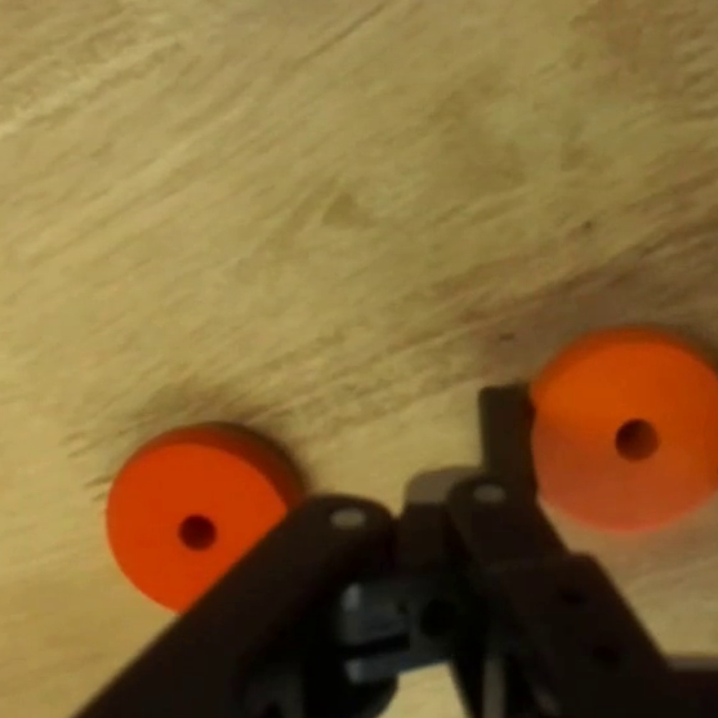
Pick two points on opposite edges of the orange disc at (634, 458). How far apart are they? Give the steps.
Physical size: about 3.5 cm
Opposite edges: (631, 329), (636, 530)
Size in the image = sqrt((636 - 631)^2 + (530 - 329)^2) = 201 px
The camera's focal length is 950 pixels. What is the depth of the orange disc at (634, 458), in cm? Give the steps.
Depth = focal length * physical size / size in the image = 950 * 3.5 / 201 = 16.5 cm
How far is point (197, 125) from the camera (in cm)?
16.3
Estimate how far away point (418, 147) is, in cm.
16.1
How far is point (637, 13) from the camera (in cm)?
15.3
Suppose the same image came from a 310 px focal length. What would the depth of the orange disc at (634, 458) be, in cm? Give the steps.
Depth = focal length * physical size / size in the image = 310 * 3.5 / 201 = 5.4 cm
